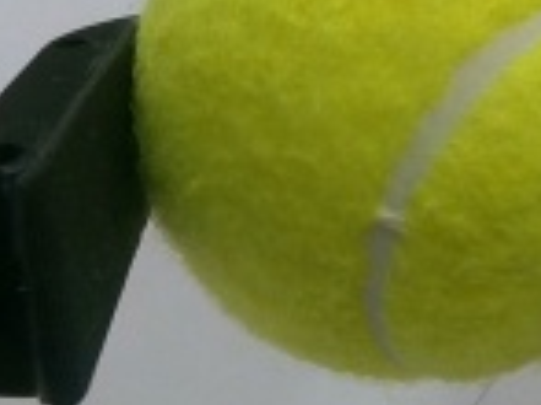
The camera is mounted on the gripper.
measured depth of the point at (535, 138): 7.4 cm
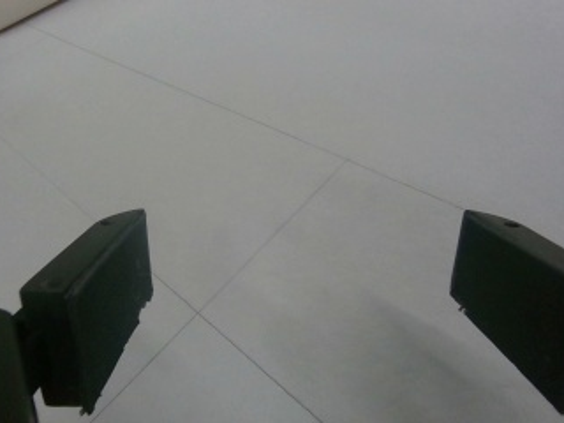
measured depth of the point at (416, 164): 16.7 cm
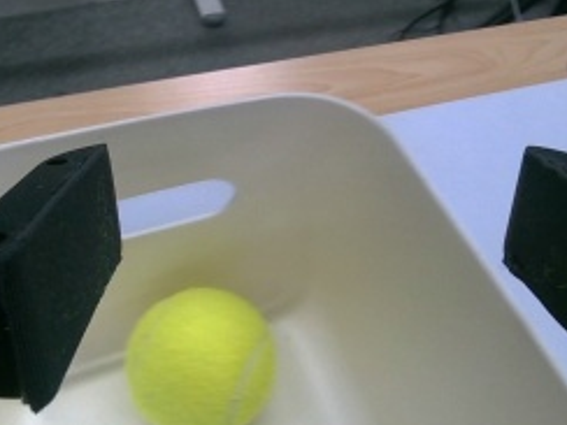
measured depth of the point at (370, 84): 43.7 cm
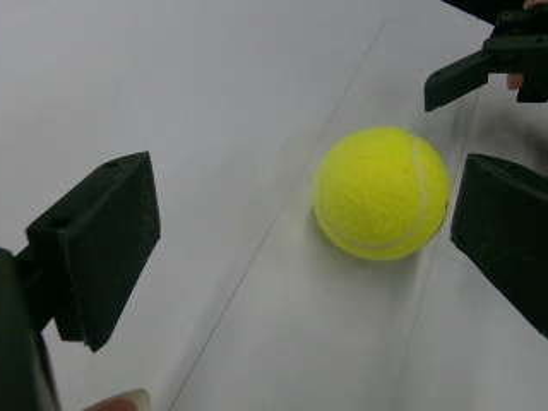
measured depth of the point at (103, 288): 7.6 cm
